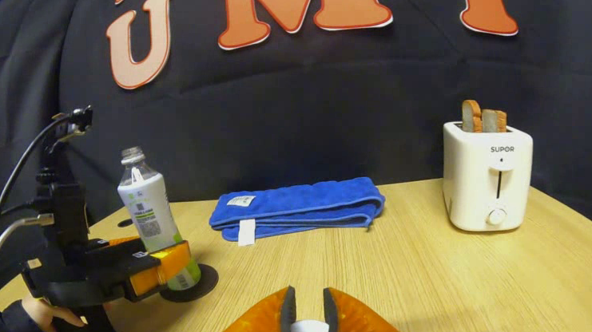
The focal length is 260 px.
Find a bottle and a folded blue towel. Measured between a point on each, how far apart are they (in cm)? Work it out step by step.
Bottle: at (147, 203), depth ≈ 24.2 cm
Folded blue towel: at (299, 207), depth ≈ 47.5 cm
Offset across the image ≈ 16.6 cm
Depth offset = 47.5 - 24.2 = 23.3 cm
Distance = sqrt(offset across the image^2 + depth offset^2) = sqrt(16.6^2 + 23.3^2) = 28.6 cm
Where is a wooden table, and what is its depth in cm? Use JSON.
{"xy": [472, 298], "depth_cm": 20.0}
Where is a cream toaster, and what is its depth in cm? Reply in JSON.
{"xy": [487, 187], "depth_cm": 29.1}
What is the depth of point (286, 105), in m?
0.53
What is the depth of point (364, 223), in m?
0.42
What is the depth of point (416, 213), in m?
0.44
